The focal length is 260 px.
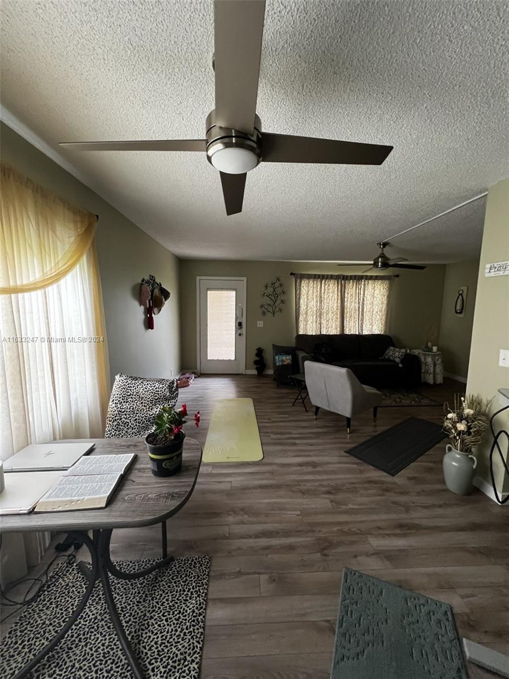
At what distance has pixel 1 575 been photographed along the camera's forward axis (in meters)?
1.33

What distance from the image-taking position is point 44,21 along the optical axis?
0.87 meters

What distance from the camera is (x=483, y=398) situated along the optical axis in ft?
6.96

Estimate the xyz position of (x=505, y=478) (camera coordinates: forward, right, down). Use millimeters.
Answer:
(1999, 1958, 1086)

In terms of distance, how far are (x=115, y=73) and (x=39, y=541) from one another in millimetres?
2440

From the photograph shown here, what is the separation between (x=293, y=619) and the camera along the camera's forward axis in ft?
4.14

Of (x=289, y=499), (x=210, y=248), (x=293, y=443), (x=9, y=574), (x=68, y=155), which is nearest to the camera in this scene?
(x=9, y=574)

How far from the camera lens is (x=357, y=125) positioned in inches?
53.1

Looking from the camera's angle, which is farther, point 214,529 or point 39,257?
point 214,529

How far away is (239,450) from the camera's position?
2723mm

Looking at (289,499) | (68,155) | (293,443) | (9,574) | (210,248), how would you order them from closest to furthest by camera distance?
(9,574) → (68,155) → (289,499) → (293,443) → (210,248)

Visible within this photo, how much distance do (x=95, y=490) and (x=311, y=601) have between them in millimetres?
1241

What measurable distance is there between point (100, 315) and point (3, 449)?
1.09 m

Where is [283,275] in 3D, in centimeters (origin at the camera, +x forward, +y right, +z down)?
(550, 61, -136)

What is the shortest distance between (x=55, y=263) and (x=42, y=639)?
1.89 m

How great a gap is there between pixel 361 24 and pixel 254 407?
3.74 metres

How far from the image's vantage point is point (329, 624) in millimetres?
1239

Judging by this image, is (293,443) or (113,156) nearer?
(113,156)

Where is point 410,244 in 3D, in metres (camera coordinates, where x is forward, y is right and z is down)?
(3.86, 2.35, -1.42)

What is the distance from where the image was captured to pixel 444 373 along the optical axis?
562 centimetres

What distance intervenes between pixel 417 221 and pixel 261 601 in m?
3.53

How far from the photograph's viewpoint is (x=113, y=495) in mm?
1017

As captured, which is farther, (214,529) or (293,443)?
(293,443)
